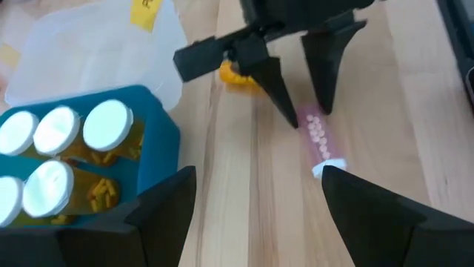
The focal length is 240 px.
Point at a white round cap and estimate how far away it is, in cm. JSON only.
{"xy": [49, 182], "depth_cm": 19.5}
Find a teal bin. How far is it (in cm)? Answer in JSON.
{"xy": [144, 169], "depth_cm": 18.6}
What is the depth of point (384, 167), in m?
0.20
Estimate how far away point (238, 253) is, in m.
0.20
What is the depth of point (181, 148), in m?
0.26
